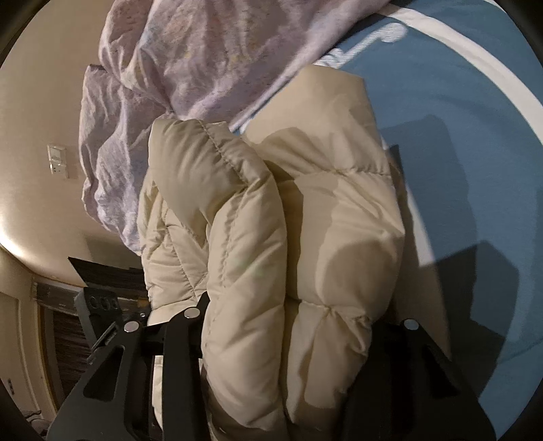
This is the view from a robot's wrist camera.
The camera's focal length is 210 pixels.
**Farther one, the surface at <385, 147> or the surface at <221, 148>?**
The surface at <385, 147>.

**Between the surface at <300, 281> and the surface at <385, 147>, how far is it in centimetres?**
Approx. 10.2 centimeters.

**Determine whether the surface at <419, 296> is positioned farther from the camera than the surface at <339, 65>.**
Nope.

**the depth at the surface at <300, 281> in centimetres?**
Approx. 7.5 centimeters.

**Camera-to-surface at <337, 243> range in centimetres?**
Approx. 7.1 centimeters.

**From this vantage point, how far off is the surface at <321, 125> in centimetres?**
Approx. 8.2 centimeters.

